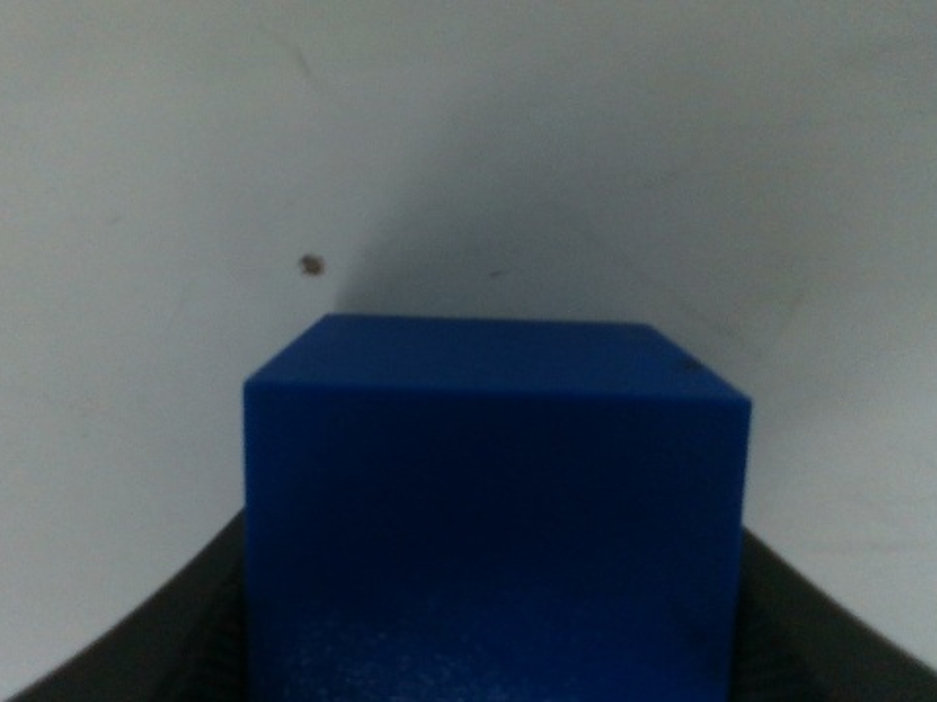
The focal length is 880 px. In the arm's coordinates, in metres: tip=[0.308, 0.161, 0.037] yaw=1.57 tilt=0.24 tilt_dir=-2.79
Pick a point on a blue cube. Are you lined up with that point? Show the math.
Blue cube: pixel (496, 509)
Where the gripper would land: (477, 584)
Offset right in the image ≈ 0.002 m
Offset up in the image ≈ 0.016 m
Image right, in the arm's axes = (cos(yaw), sin(yaw)) = (cos(1.57), sin(1.57)) = (0.001, 1.000)
Image up, in the arm's axes = (-sin(yaw), cos(yaw)) = (-1.000, 0.001)
Move = offset right * image right + offset up * image up = 0.002 * (0.001, 1.000) + 0.016 * (-1.000, 0.001) = (-0.016, 0.002) m
Goal = tip + move = (0.308, 0.161) + (-0.016, 0.002) = (0.292, 0.163) m
Distance to move = sqrt((-0.016)^2 + 0.002^2) = 0.016 m
Lined up (within 0.02 m)? 0.016 < 0.02, so yes
